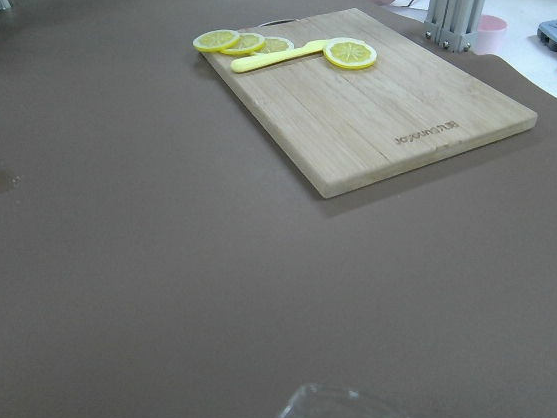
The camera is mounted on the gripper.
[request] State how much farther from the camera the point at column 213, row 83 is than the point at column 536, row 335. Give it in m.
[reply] 0.255 m
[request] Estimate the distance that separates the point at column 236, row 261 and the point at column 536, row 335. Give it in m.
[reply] 0.201 m
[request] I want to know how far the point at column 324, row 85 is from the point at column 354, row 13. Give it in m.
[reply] 0.222 m
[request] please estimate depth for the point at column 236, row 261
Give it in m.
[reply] 0.332 m
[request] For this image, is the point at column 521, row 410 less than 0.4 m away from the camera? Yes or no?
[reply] yes
